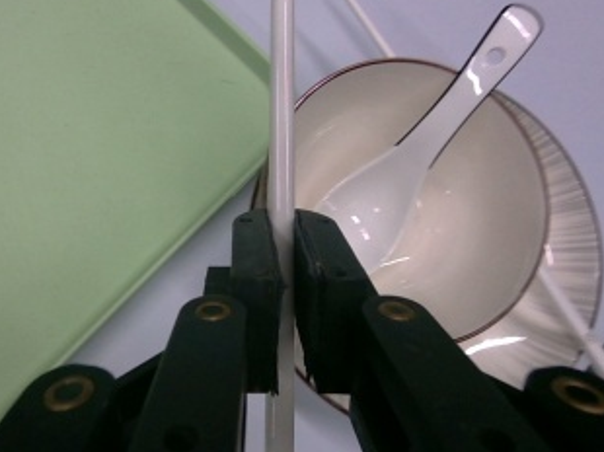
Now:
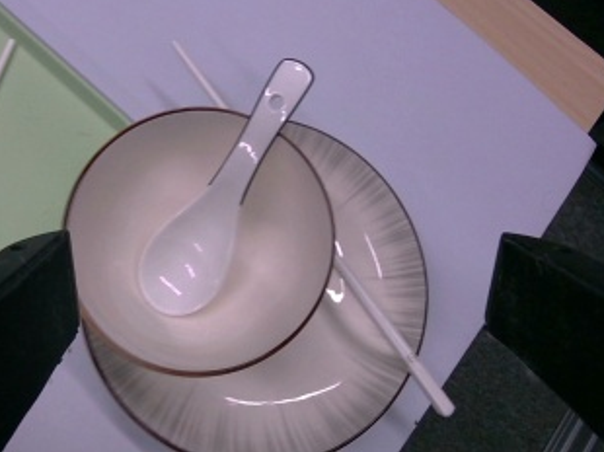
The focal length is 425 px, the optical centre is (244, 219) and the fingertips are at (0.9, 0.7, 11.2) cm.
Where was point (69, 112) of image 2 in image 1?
[210, 56]
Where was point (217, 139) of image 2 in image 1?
[409, 95]
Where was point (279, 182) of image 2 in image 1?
[477, 147]
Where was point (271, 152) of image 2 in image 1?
[477, 113]
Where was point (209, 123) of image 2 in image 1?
[410, 77]
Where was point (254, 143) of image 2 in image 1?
[460, 101]
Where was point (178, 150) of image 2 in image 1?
[364, 106]
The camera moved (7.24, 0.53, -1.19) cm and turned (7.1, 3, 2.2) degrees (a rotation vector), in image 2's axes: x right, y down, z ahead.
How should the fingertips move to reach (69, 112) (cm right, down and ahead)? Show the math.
Same point in image 1: (210, 56)
Lens distortion: small
With the camera's turn undone = (210, 56) rotated by (-7.1, -3, -2.2) degrees = (184, 115)
Disparity in x = 184 - 69 = 115 px
Pixels from centre = 184 - 244 = -60 px
Depth = (focal length * move right - pixels from centre * move ahead) / disparity = (425 * 7.24 - (-60) * (-1.19)) / 115 = (3077 - 71.4) / 115 = 3005.6 / 115 = 26.1 cm
Right of the camera ~ -10.9 cm
Down from the camera ~ -6.7 cm
From the fingertips = (right, down, depth) - fingertips = (-10.9, -6.7, 26.1) - (0.9, 0.7, 11.2) = (-11.8, -7.4, 14.9) cm
Is that point where the fingertips would close? no
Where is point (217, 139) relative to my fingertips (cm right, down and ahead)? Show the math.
Same point in image 1: (409, 95)
Lens distortion: small
With the camera's turn undone = (409, 95) rotated by (-7.1, -3, -2.2) degrees = (376, 147)
Disparity in x = 376 - 217 = 159 px
Pixels from centre = 376 - 244 = 132 px
Depth = (focal length * move right - pixels from centre * move ahead) / disparity = (425 * 7.24 - 132 * (-1.19)) / 159 = (3077 - (-157.08)) / 159 = 3234.08 / 159 = 20.3 cm
Right of the camera = (x - centre x) * depth / focal length = (217 - 244) * 20.3 / 425 = -1.3 cm
Down from the camera = (y - centre y) * depth / focal length = (139 - 219) * 20.3 / 425 = -3.8 cm
From the fingertips = (right, down, depth) - fingertips = (-1.3, -3.8, 20.3) - (0.9, 0.7, 11.2) = (-2.2, -4.5, 9.1) cm
Is that point where the fingertips would close? no
